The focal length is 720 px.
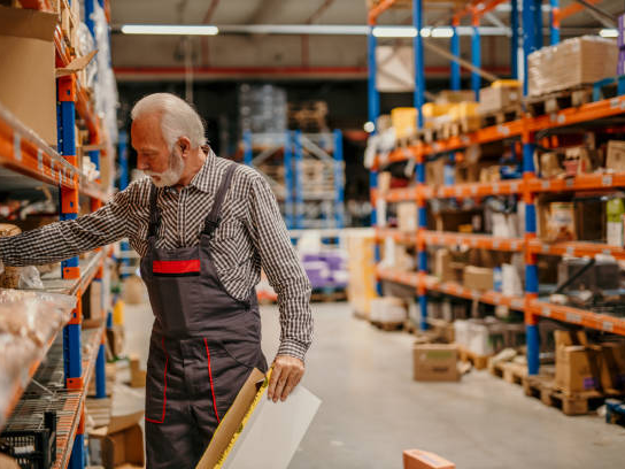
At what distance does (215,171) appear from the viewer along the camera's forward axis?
271cm

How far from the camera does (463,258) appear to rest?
8.10 metres

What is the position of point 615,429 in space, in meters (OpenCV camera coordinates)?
(2.17, 1.40, 5.14)

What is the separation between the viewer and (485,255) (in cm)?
788

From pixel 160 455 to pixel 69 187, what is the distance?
131cm

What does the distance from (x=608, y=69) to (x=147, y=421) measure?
14.8 feet

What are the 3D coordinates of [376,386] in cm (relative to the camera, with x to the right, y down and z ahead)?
(59, 142, 668)

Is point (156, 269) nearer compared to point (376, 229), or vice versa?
point (156, 269)

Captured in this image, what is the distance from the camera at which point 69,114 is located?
3365 millimetres

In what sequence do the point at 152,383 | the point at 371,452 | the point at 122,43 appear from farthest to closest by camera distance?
the point at 122,43, the point at 371,452, the point at 152,383

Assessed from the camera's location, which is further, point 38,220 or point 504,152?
point 504,152

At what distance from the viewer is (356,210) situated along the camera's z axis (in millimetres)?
22643

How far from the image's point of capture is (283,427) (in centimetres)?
241

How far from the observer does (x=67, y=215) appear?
334 cm

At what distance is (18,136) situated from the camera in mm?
1645

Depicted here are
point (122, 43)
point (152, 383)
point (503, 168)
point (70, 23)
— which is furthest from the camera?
point (122, 43)

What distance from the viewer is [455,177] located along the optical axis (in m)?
8.16

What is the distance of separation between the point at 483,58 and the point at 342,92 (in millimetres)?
4653

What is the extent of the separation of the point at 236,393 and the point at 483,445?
9.21ft

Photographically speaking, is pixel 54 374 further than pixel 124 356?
No

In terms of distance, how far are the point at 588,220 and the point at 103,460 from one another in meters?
4.21

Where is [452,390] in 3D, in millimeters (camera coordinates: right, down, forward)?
(1259, 1404, 6463)

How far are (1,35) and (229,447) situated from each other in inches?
66.6
